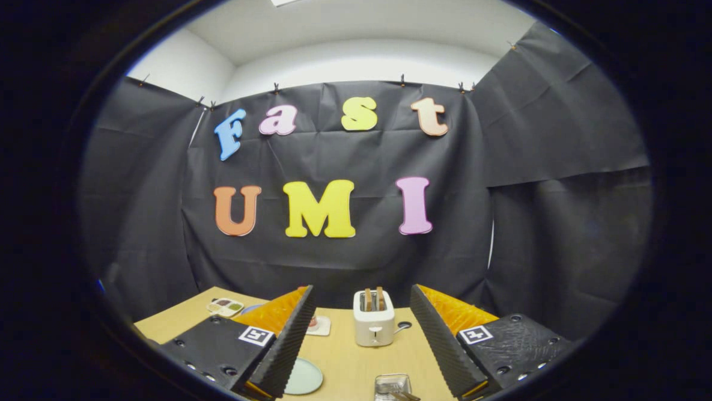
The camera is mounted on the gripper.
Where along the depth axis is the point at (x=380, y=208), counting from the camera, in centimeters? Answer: 88.3 cm
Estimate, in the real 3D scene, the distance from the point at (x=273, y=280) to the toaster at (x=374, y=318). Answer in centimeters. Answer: 64.0 cm
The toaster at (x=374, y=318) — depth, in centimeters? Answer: 43.2 cm
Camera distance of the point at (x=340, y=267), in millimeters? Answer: 851 mm
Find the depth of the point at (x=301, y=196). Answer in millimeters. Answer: 912 mm
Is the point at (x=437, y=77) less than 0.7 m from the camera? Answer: no
